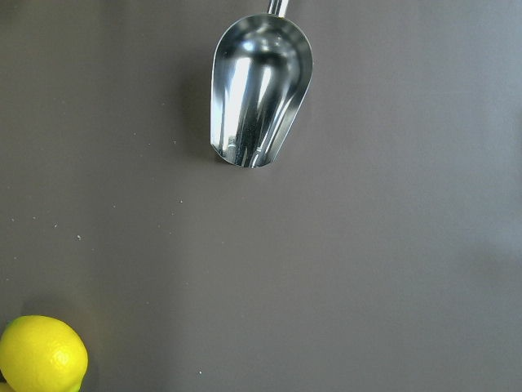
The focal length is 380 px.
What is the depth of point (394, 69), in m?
0.41
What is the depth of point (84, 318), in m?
0.39
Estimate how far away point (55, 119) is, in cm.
39.8
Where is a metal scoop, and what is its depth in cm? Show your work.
Position in the image: (262, 73)
Edge pixels: (212, 80), (308, 86)
Span in the image = √((308 − 212)² + (86 − 80)²) = 96 px
Physical span ≈ 9.5 cm
Distance = focal length × physical span / span in the image = 380 × 9.5 / 96 = 37.6 cm
